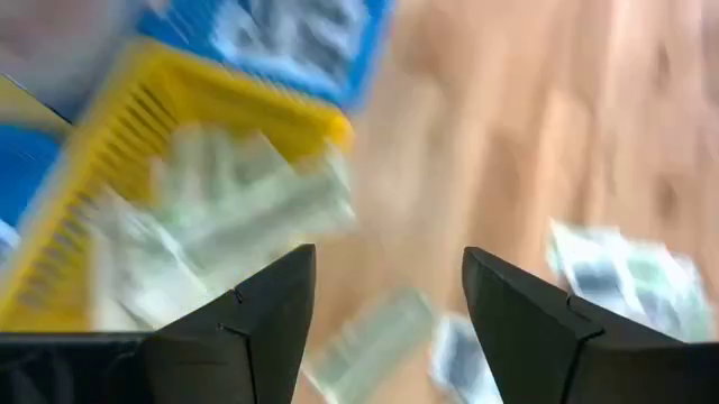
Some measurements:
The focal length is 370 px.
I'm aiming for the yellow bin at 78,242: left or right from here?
left

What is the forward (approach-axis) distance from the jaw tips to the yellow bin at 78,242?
about 61 millimetres

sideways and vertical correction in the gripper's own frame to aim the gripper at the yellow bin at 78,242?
left: 148 millimetres, then down: 22 millimetres

